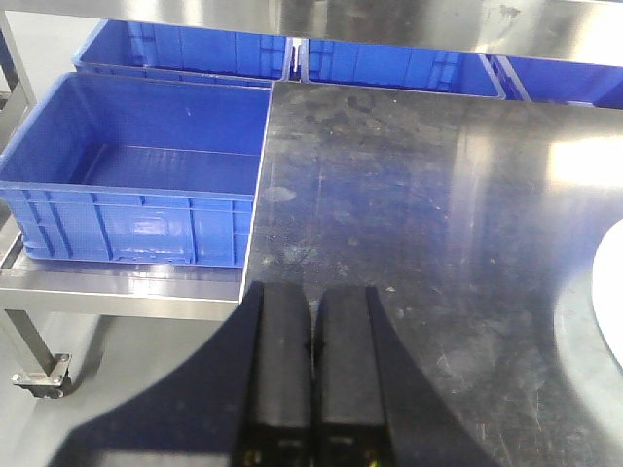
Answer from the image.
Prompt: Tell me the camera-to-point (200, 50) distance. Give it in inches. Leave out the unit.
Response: 49.2

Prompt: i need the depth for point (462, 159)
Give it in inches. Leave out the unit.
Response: 16.5

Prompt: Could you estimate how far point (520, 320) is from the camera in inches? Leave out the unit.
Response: 12.0

